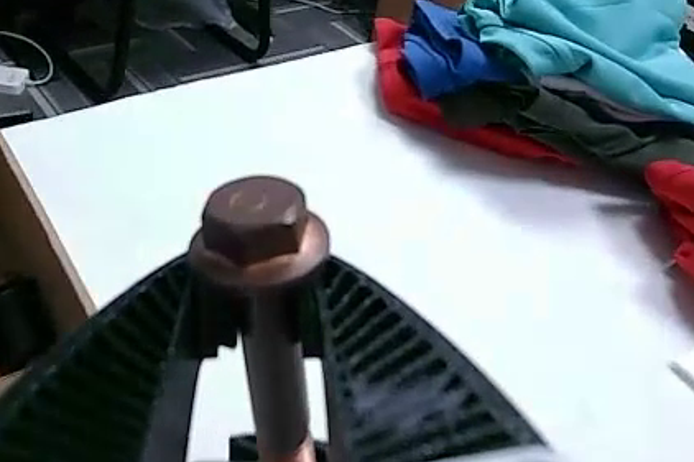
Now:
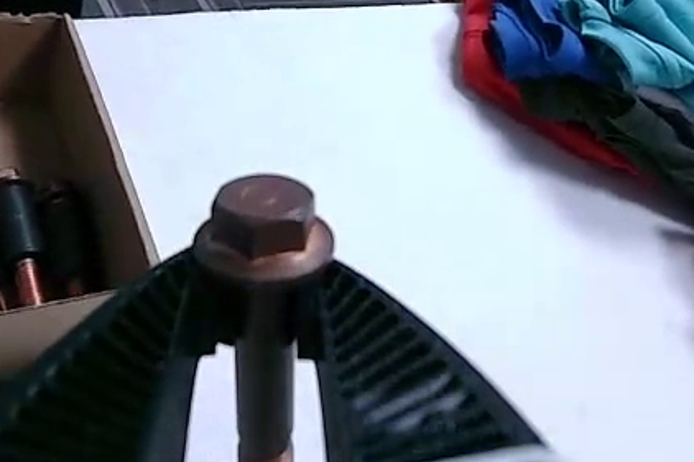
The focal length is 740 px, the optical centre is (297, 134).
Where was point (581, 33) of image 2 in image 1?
[480, 41]
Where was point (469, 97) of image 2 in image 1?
[396, 123]
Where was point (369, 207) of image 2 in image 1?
hidden
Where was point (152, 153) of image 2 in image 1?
[96, 234]
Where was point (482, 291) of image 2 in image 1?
[434, 295]
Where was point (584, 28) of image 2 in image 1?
[482, 36]
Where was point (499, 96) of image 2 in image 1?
[422, 116]
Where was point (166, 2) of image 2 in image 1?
hidden
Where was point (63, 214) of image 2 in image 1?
[11, 303]
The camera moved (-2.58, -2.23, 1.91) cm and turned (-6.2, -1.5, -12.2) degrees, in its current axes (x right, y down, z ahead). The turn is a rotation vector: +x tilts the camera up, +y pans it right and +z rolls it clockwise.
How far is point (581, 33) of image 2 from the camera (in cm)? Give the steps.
Match in image 1: (480, 41)
Lens distortion: small
Corrected for the turn = (480, 41) rotated by (6.2, 1.5, 12.2) degrees = (528, 2)
Parallax in x = 528 - 581 = -53 px
Pixels from centre = 528 - 297 = 231 px
Depth = (focal length · move right - pixels from centre · move ahead) / parallax = (740 · (-2.58) - 231 · 1.91) / (-53) = (-1909.2 - 441.21) / (-53) = -2350.41 / (-53) = 44.3 cm
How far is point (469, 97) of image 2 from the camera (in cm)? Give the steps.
Match in image 1: (396, 123)
Lens distortion: small
Corrected for the turn = (396, 123) rotated by (6.2, 1.5, 12.2) degrees = (425, 66)
Parallax in x = 425 - 469 = -44 px
Pixels from centre = 425 - 297 = 128 px
Depth = (focal length · move right - pixels from centre · move ahead) / parallax = (740 · (-2.58) - 128 · 1.91) / (-44) = (-1909.2 - 244.48) / (-44) = -2153.68 / (-44) = 48.9 cm
